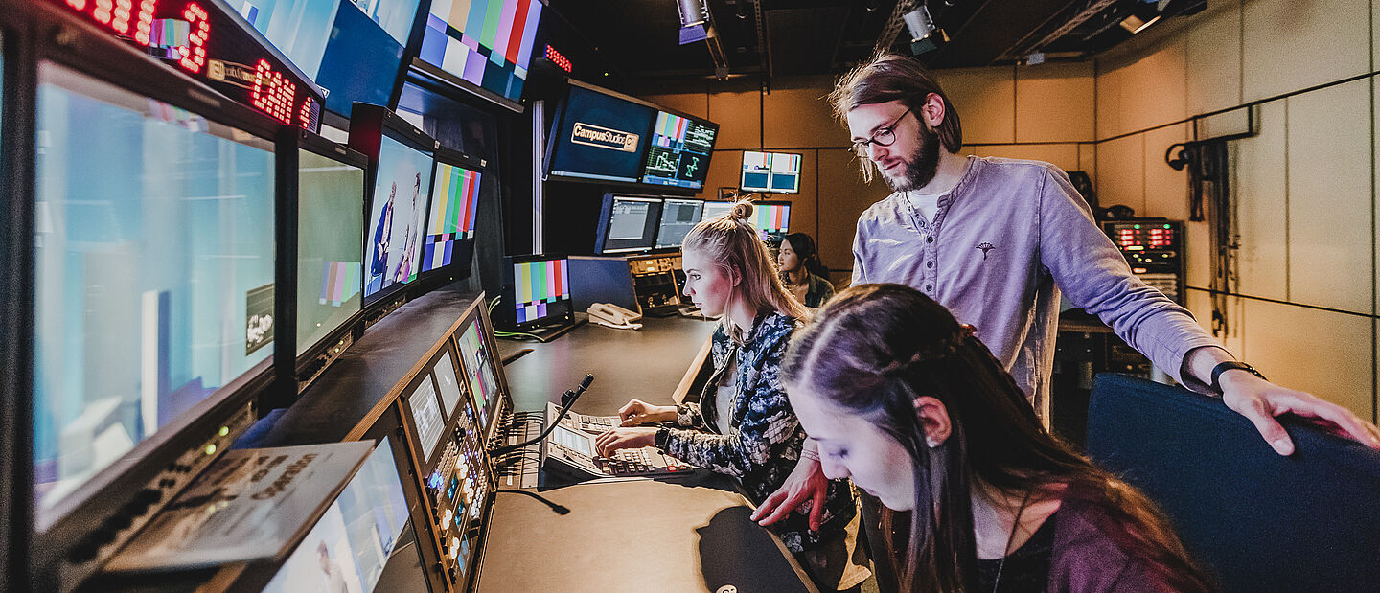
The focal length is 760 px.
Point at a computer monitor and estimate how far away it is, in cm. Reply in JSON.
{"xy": [140, 278], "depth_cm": 68.5}
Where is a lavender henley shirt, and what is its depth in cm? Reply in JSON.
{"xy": [1022, 267], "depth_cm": 147.6}
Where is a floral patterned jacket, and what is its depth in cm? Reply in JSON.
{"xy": [756, 430], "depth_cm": 153.7}
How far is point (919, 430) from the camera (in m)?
0.92
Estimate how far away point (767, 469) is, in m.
1.56
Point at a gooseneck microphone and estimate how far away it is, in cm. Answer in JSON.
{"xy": [563, 410], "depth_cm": 166.9}
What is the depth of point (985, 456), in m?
0.93
